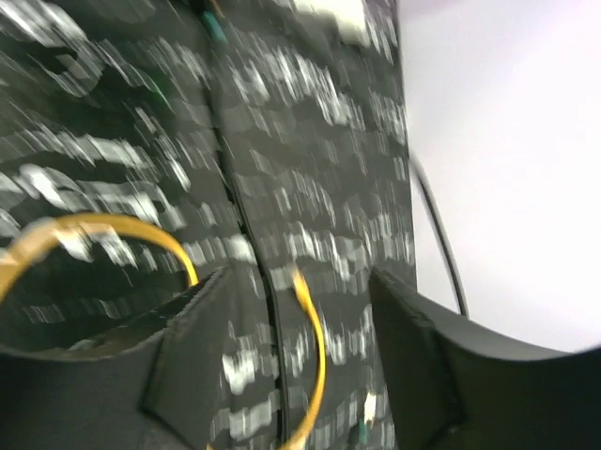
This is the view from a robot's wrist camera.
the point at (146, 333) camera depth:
8.3 centimetres
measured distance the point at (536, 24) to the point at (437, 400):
60.6 centimetres
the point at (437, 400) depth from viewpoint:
7.1 centimetres
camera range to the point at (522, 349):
7.0 centimetres
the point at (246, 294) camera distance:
38.9 centimetres
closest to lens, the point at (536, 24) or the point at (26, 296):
the point at (26, 296)
